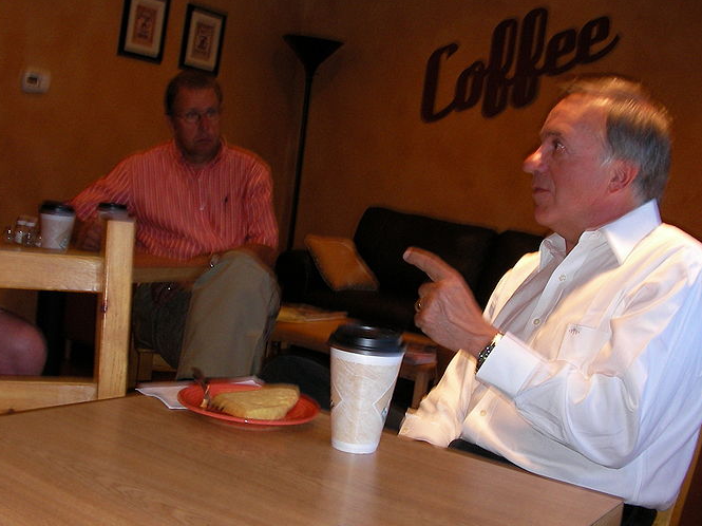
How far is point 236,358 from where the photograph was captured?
9.08ft

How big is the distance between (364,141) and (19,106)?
7.35 ft

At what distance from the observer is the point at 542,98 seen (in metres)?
5.34

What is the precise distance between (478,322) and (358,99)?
484cm

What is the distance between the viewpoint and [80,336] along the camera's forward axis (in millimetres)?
4409

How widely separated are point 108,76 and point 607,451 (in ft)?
14.4

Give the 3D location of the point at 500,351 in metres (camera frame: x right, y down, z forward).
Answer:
(0.22, 0.13, 1.35)

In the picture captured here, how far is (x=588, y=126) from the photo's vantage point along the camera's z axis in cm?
175

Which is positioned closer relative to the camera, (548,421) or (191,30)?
(548,421)

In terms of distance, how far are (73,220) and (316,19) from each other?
4044mm

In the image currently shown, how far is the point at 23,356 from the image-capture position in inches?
82.9

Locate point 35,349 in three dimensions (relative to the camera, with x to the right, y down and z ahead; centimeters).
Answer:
(-73, 20, 212)

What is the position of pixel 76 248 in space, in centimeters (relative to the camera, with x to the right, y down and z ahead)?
(-92, -5, 305)

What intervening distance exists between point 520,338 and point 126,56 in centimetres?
403

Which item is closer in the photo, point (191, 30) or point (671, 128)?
point (671, 128)

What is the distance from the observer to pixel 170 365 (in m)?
3.20

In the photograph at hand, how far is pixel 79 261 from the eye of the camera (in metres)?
1.30

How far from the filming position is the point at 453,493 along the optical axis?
1.00 meters

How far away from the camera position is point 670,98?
4986mm

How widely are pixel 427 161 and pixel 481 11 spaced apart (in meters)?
0.97

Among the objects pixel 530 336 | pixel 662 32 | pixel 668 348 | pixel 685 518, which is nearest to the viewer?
pixel 668 348

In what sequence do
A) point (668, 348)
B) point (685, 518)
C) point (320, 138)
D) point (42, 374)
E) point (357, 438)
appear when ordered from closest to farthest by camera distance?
point (357, 438), point (668, 348), point (685, 518), point (42, 374), point (320, 138)

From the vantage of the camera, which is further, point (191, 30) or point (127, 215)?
point (191, 30)
